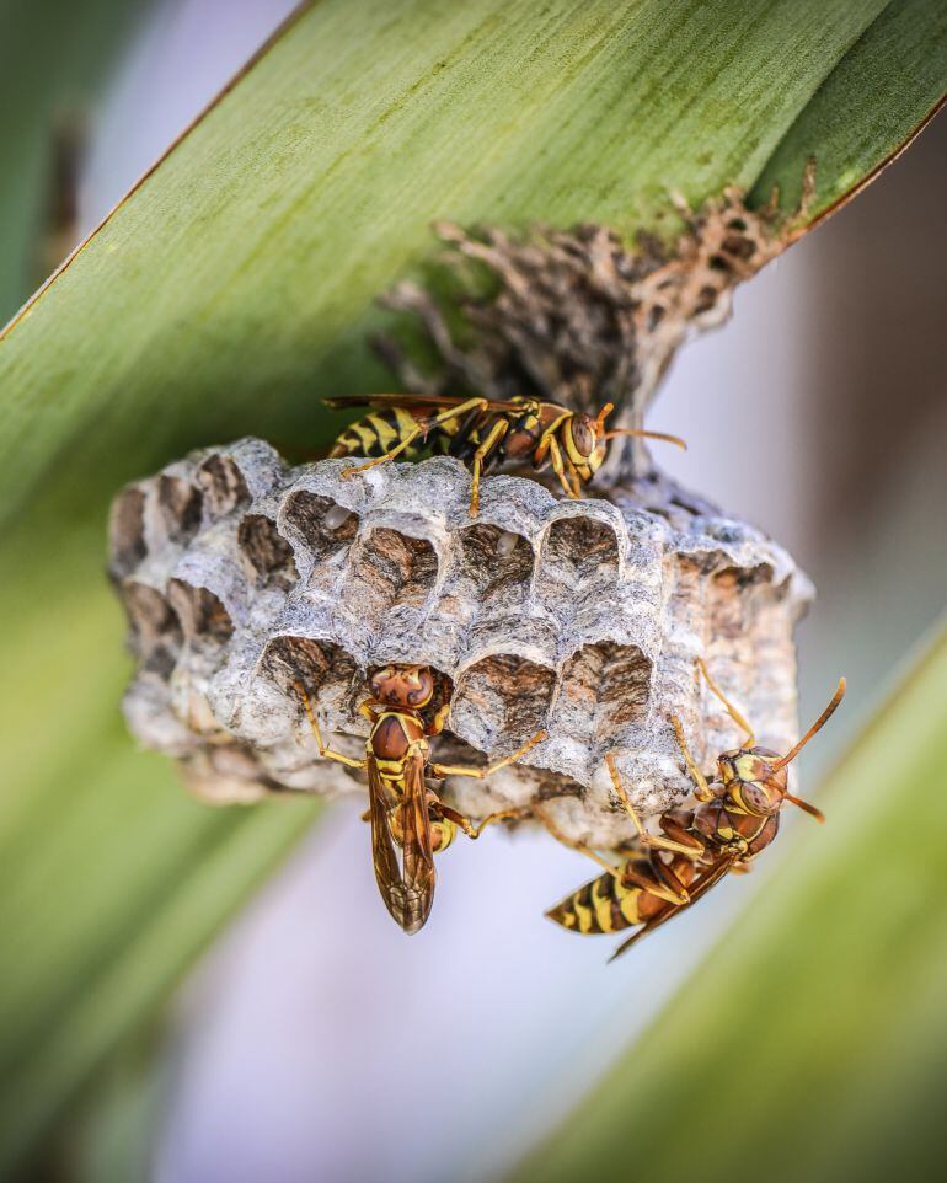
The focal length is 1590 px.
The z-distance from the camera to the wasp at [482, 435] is 8.8 centimeters.
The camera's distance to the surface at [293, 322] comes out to 9.1 centimeters.
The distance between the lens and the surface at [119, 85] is 10.2 centimeters.
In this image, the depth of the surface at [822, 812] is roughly 9.7 centimeters.
